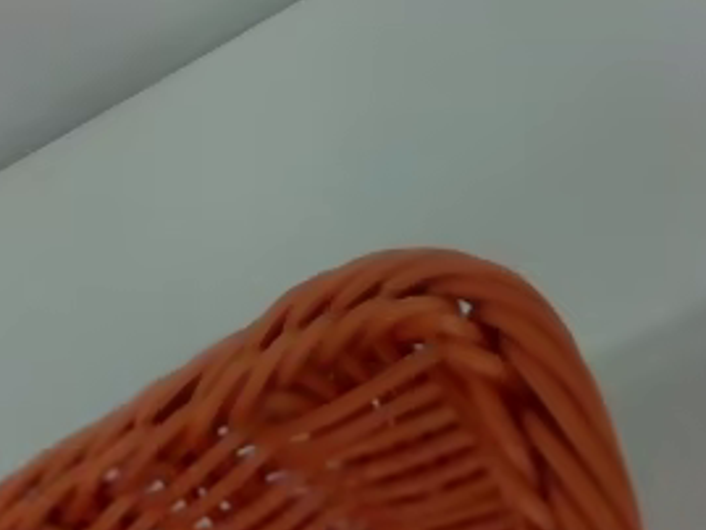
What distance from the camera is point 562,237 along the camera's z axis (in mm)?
359

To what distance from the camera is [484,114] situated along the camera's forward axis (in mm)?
393

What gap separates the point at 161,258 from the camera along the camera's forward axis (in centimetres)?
45.2

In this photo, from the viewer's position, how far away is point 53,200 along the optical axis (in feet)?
1.646

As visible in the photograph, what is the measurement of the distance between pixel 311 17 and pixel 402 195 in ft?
0.272

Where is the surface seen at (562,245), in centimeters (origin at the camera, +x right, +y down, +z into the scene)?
(4.7, -0.4, 35.8)

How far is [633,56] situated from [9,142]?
0.782 ft

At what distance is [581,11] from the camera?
38.8 cm

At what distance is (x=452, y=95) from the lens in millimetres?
404

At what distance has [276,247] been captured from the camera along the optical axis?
0.420m

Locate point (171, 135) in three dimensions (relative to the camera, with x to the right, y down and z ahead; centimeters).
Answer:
(-5.4, -3.8, 47.7)

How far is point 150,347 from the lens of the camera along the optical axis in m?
0.435

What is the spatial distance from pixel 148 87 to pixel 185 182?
0.193 feet

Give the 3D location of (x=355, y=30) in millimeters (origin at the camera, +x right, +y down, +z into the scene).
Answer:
(1, -64, 442)

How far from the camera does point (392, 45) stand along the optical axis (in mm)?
428
